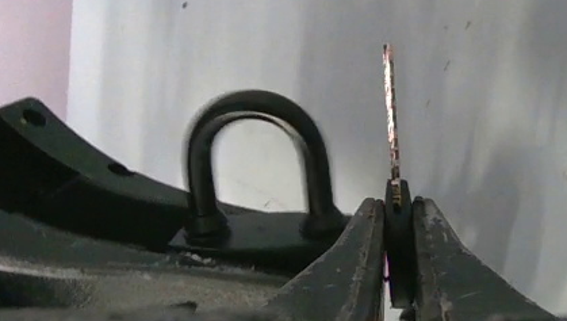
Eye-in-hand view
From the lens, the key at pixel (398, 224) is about 0.13 m away.
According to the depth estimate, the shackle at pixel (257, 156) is 0.29 m from the camera.
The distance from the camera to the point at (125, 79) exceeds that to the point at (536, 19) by 0.30 m.
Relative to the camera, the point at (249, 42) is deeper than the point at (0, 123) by 0.10 m.
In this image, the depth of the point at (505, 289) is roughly 0.08 m.
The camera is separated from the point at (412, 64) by 0.20 m.
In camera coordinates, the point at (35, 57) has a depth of 0.63 m.
